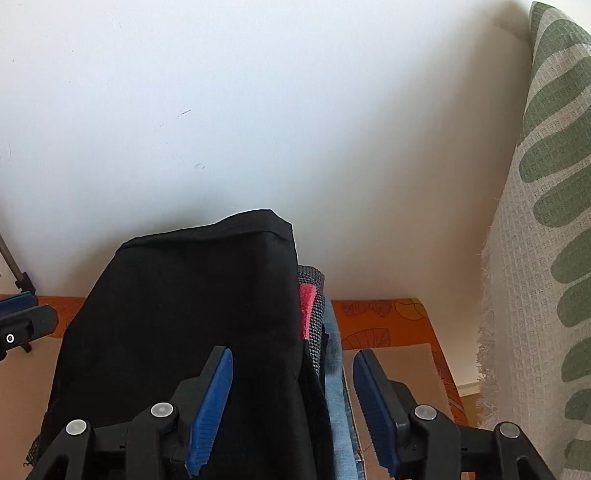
Estimate how far from the lens point [372, 256] is. Answer in mm. A rough figure will do. Return JSON. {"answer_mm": 349}
Estimate how far from the lens point [205, 25] is. Answer in mm. A rough figure will do. Return JSON. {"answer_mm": 200}
Estimate how far from the lens point [328, 90] is. Answer in mm. A rough figure will do. Return JSON. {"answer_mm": 242}
Estimate how far from the lens point [169, 65] is. Answer in mm. A rough figure will do. Return JSON. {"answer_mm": 216}
Estimate how far from the lens point [489, 195] is. Answer in mm. A rough figure will do. Return JSON. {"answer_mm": 305}
Estimate how far from the lens point [392, 46] is. Answer in mm. A rough figure will do. Return JSON. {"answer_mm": 219}
Where along the depth axis is point [432, 84], counting from the camera? Answer in mm. A rough figure will do. Return JSON. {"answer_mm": 238}
